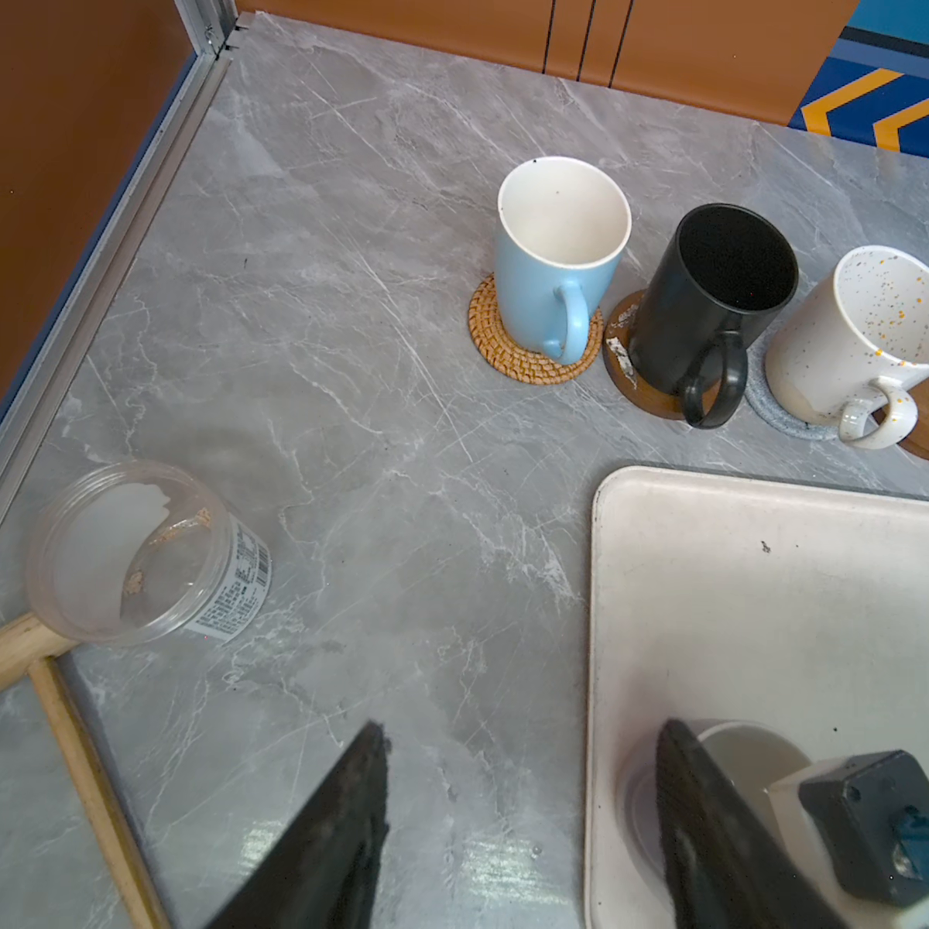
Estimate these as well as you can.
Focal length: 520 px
The forward distance from the fingertips along the gripper's axis to the woven rattan disc located at (x=525, y=365) is thirteen inches.
The gripper is lined up with the black cup located at (x=742, y=246) once it moves six inches right and two inches up.
To line the gripper up with the speckled mug located at (x=855, y=346), it needs to move eight inches right.
For the fingertips to be even with the speckled mug located at (x=855, y=346), the arm must advance ten inches.
